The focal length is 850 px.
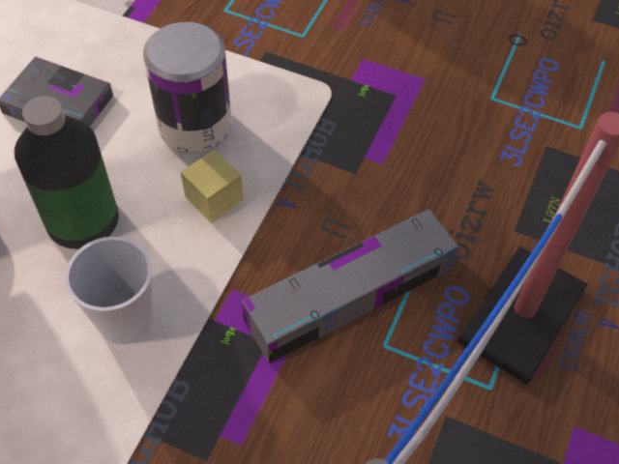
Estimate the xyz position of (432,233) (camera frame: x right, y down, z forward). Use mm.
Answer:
(109, 1, 755)

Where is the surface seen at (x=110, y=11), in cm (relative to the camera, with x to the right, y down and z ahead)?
(-45.5, -50.7, 196.6)

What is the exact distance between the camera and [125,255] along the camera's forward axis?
0.710 meters

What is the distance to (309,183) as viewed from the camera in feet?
2.730

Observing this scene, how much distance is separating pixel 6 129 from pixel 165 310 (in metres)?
0.271

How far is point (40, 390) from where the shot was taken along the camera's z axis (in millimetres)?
709

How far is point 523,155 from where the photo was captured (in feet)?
2.806

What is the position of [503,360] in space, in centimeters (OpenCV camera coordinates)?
(16.3, 10.8, 71.6)

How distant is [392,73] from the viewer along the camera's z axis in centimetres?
91.3

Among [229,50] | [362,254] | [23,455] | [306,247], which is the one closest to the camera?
[23,455]

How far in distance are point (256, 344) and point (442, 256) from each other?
0.179 m

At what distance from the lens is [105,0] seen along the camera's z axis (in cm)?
198.5

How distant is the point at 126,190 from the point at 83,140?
0.123 meters

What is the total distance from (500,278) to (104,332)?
34.5 cm

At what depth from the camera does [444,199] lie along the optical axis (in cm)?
82.4

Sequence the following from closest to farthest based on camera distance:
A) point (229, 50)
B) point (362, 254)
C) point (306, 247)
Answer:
1. point (362, 254)
2. point (306, 247)
3. point (229, 50)

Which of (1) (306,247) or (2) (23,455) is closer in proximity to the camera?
(2) (23,455)

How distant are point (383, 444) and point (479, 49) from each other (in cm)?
46.3

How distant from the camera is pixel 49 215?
74.2 cm

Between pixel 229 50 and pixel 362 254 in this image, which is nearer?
pixel 362 254

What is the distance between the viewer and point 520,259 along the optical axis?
2.526 ft

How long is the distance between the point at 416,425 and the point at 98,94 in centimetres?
55.8

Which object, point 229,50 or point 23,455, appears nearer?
point 23,455
